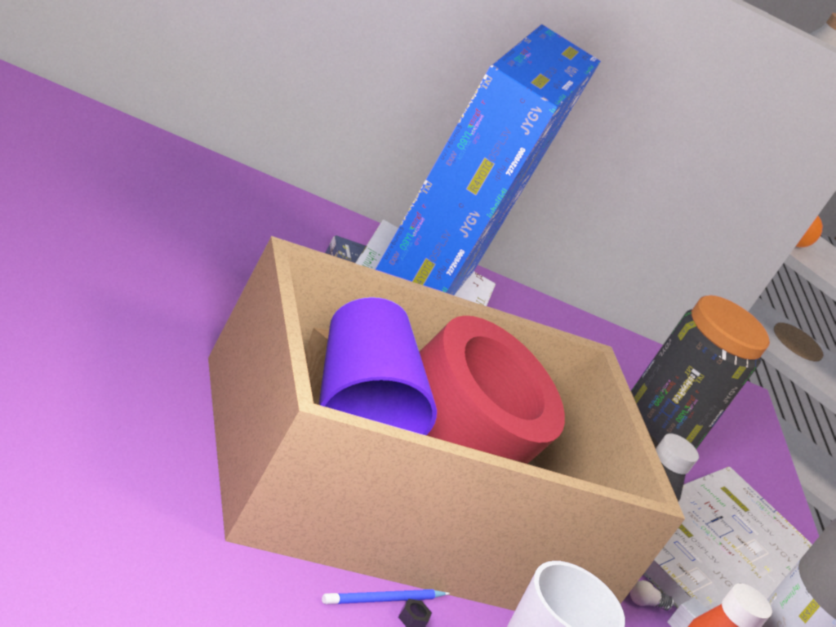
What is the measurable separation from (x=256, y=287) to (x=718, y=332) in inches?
16.59

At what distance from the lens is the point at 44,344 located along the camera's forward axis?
1127 mm

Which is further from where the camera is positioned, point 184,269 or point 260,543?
point 184,269

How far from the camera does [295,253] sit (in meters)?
1.15

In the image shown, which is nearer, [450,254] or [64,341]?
[64,341]

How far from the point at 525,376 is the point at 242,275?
0.928 ft

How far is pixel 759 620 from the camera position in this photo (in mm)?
1030

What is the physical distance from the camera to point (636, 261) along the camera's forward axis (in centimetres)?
173.7

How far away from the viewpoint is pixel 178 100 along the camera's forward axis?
1625mm

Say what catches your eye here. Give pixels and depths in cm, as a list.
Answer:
- box (488,161): 120.4 cm
- pen (380,596): 107.1 cm

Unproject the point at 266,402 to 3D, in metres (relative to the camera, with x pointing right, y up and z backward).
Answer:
(-0.102, -0.059, -1.055)

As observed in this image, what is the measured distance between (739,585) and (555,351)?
27.2 centimetres

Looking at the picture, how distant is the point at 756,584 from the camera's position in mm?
1289

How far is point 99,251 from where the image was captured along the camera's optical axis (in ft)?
4.11

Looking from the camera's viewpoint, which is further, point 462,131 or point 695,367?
point 695,367

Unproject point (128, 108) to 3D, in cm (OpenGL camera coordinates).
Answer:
(-30.0, 21.2, -162.9)

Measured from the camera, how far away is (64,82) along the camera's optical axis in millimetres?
1612

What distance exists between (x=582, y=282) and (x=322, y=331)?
63.4 cm
